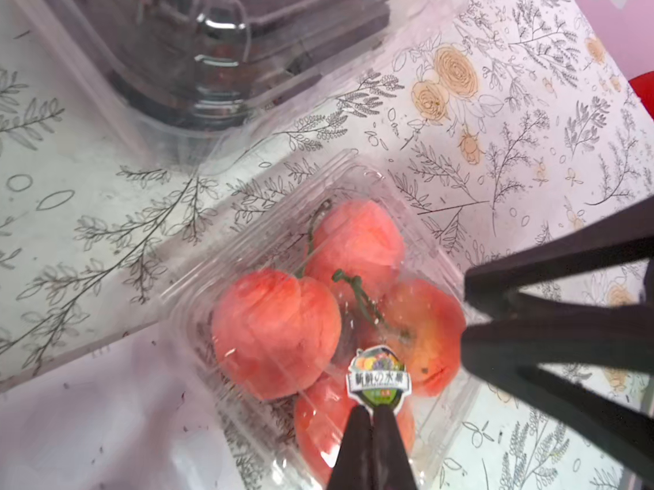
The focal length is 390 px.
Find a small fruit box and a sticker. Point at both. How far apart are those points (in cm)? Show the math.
Small fruit box: pixel (329, 297), depth ~ 12.9 cm
Sticker: pixel (379, 381), depth ~ 11.2 cm
Difference across the image ~ 2.5 cm
Depth difference = 12.9 - 11.2 = 1.7 cm
Total distance = sqrt(difference across the image**2 + depth difference**2) = sqrt(2.5**2 + 1.7**2) = 3.0 cm
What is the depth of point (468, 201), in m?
0.231
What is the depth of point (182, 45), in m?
0.089
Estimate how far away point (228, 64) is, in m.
0.095
